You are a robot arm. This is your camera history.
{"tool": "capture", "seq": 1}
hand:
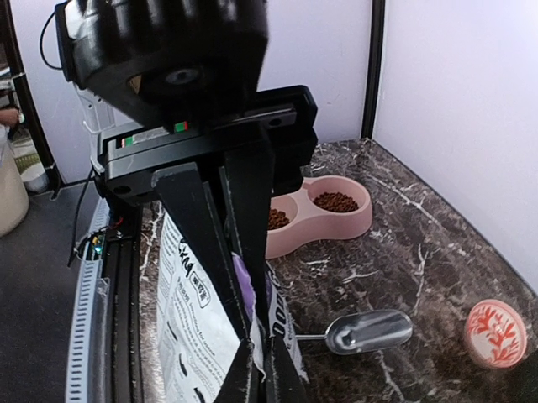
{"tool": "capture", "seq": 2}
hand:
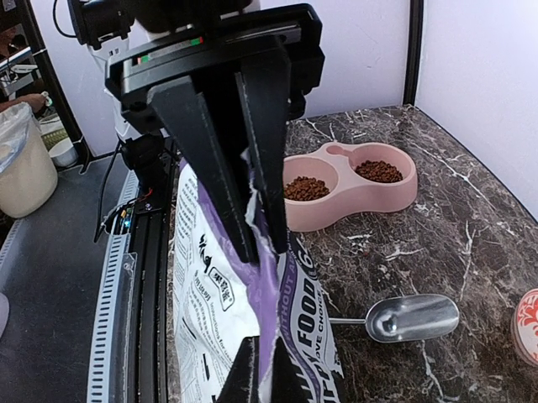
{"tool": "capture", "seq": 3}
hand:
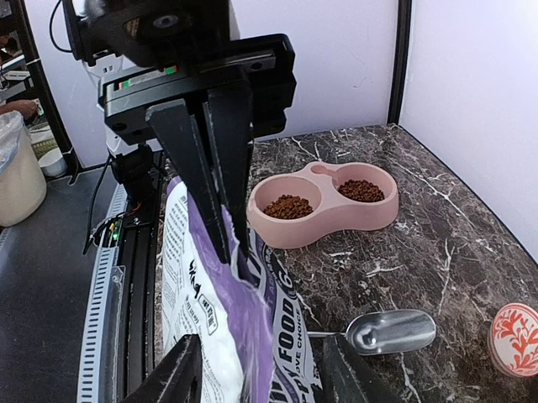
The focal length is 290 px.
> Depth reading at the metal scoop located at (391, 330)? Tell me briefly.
Somewhere near 31.6 cm.
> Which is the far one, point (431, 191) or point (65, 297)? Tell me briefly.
Point (431, 191), I'd say.
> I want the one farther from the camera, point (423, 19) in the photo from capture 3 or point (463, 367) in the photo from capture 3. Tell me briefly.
I think point (423, 19) in the photo from capture 3.
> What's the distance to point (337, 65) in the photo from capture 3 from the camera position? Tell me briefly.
It's about 73.2 cm away.
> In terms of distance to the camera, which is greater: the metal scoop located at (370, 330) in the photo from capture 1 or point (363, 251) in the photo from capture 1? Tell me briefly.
Point (363, 251) in the photo from capture 1 is the more distant one.
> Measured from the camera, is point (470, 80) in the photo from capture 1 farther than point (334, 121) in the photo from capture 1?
no
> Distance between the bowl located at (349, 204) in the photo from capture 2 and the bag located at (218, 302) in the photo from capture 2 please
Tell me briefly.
Somewhere around 38.5 cm.
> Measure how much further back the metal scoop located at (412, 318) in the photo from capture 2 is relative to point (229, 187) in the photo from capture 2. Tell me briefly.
18.5 cm.
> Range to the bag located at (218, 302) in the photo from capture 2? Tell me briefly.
Approximately 13.3 cm.
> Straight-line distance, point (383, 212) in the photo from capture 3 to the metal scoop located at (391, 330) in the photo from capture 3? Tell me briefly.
roughly 23.4 cm
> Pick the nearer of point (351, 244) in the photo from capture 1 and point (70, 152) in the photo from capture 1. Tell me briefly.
The closer one is point (351, 244) in the photo from capture 1.
